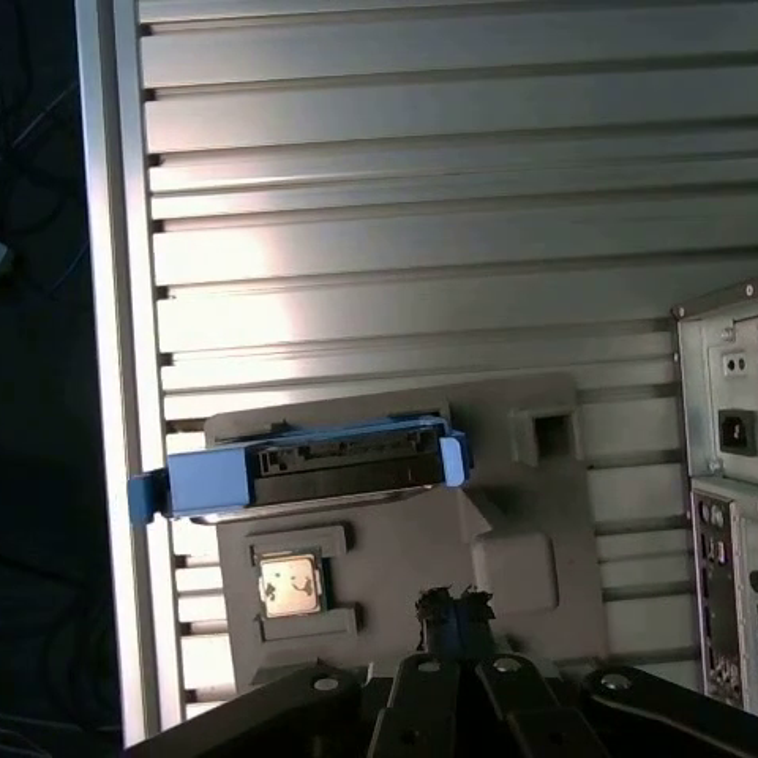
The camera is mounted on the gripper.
will need to grip the processor chip, how wide is it
[A] 0.07m
[B] 0.03m
-> B
